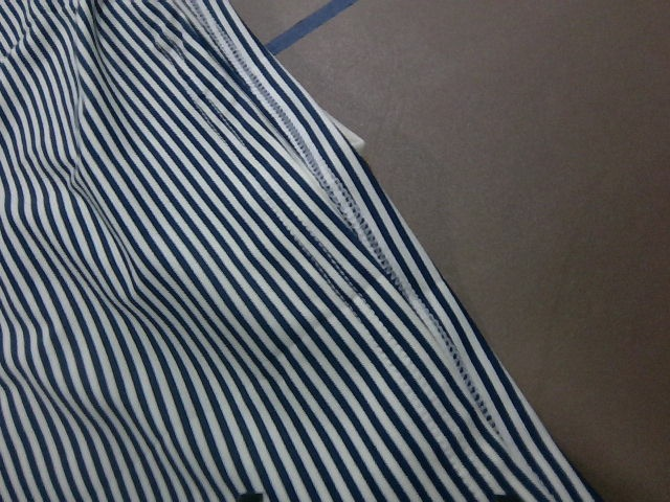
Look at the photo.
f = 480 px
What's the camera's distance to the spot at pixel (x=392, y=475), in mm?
The camera is 172 millimetres from the spot at pixel (x=392, y=475).
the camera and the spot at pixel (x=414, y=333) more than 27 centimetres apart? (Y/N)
N
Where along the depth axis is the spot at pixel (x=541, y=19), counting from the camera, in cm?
Depth: 22.7 centimetres.
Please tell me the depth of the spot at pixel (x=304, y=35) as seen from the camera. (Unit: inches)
It's about 9.9 inches away.
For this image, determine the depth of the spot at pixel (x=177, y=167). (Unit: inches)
9.2 inches, roughly.
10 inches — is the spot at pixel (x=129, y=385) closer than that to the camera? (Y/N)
Y
